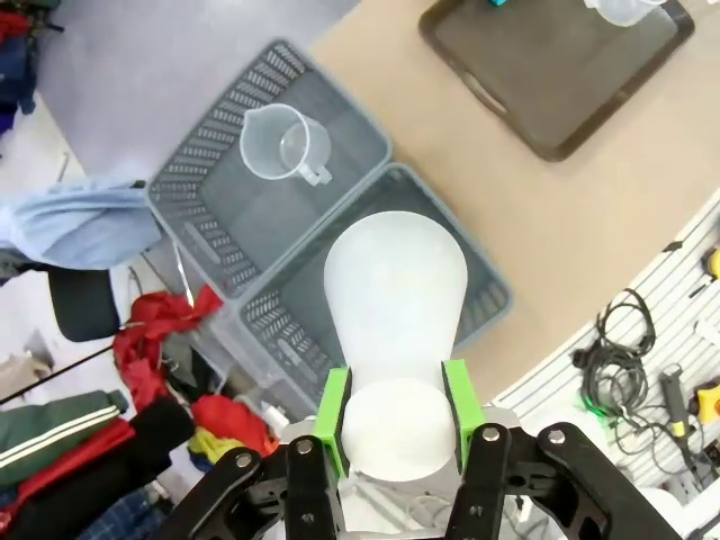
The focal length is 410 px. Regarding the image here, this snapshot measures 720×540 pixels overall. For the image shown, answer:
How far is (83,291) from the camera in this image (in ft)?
4.529

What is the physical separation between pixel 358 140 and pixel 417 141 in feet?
0.284

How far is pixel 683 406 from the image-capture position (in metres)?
0.629

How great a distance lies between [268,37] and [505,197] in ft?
4.571

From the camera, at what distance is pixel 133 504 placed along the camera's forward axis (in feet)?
3.144

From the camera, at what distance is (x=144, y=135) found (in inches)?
65.37

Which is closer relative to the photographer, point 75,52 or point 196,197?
point 196,197

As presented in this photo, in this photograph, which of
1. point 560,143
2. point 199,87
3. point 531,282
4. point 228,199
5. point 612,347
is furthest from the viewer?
point 199,87

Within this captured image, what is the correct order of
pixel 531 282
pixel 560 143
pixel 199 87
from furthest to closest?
pixel 199 87, pixel 531 282, pixel 560 143

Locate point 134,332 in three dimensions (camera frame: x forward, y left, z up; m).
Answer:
(1.511, 0.952, -0.232)

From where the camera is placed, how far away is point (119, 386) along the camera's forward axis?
79.89 inches

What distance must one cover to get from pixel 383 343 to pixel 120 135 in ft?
6.839

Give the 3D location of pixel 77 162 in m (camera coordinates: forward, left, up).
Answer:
(1.788, 1.562, 0.623)

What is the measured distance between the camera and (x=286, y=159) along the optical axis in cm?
59.3

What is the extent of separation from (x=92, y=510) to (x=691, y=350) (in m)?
1.595

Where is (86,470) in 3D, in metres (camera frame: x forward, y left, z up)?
(0.955, 0.857, -0.601)

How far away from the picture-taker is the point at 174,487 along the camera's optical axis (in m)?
2.086

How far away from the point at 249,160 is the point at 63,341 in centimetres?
240.7

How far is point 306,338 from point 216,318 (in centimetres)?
119.8

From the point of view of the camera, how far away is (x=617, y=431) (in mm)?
659

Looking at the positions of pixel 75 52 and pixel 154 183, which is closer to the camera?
pixel 154 183

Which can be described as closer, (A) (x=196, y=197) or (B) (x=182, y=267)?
(A) (x=196, y=197)

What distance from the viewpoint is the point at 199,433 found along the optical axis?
1577 mm
